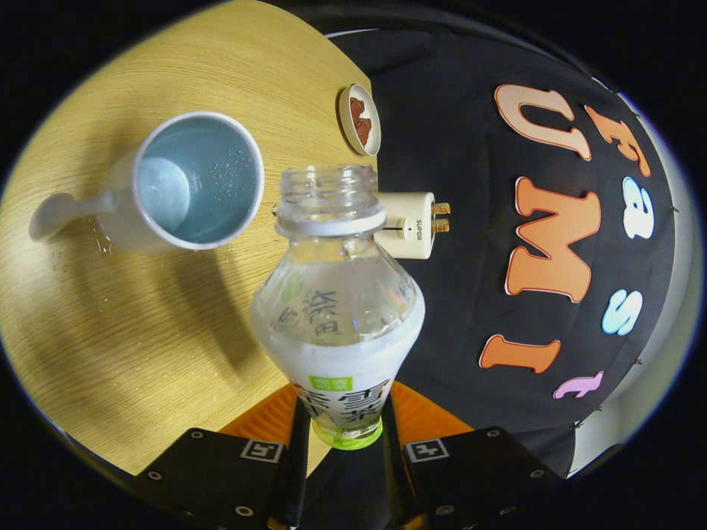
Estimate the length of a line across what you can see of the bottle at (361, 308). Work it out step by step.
True size ~ 5.2 cm
Edge pixels: (262, 285), (422, 323)
Size in pixels = sqrt((422 - 262)**2 + (323 - 285)**2) = 164 px
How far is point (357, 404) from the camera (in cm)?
8.5
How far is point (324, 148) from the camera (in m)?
0.376
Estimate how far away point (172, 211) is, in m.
0.153
